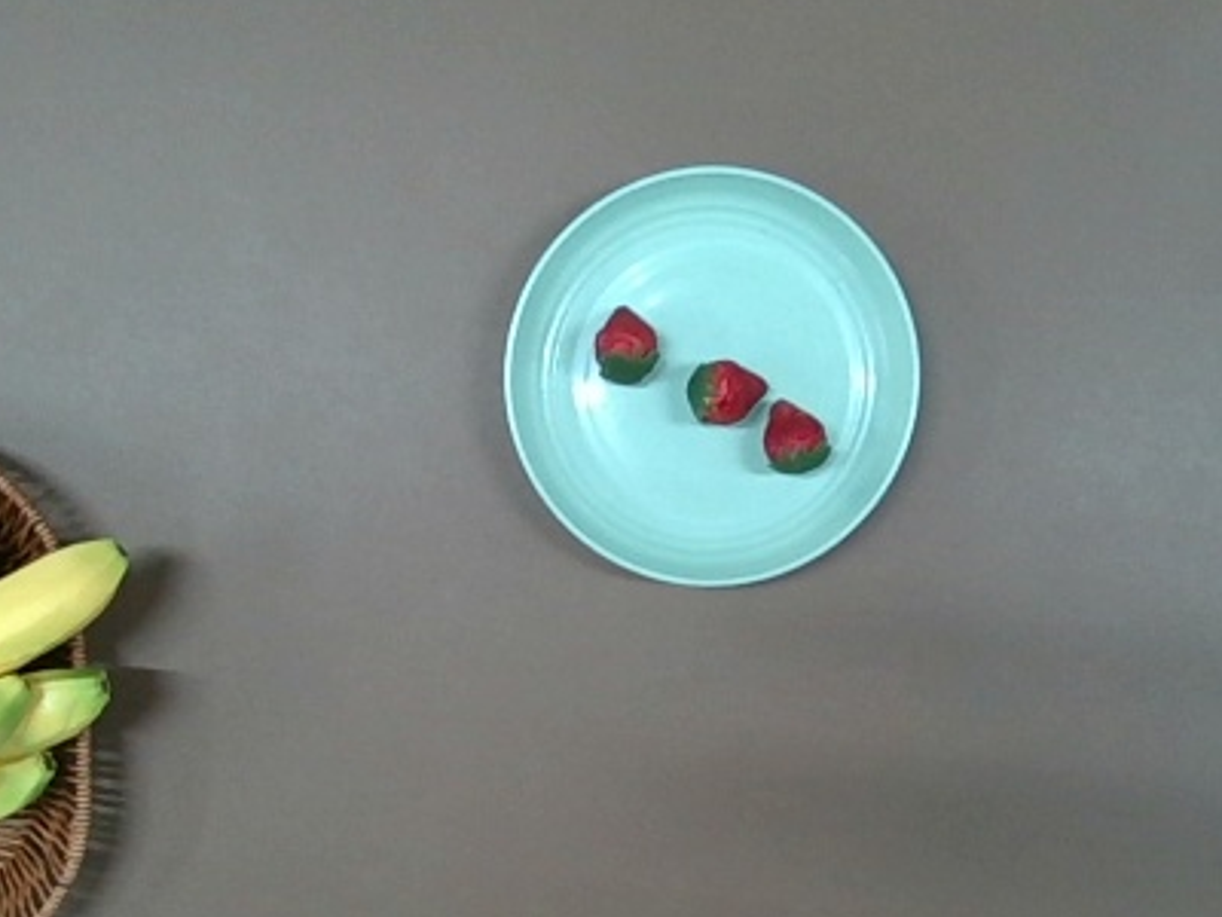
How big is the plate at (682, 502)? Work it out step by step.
Actual size: about 19.9 cm
Edge pixels: (713, 166), (713, 585)
Size in pixels = 585 - 166 = 419 px
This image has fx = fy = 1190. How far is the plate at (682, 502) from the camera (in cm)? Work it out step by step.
Distance = focal length * actual size / size in pixels = 1190 * 19.9 / 419 = 56.5 cm
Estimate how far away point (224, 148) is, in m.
0.578
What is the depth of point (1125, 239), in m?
0.582
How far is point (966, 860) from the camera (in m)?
0.616
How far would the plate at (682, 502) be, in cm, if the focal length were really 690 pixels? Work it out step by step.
Distance = focal length * actual size / size in pixels = 690 * 19.9 / 419 = 32.8 cm
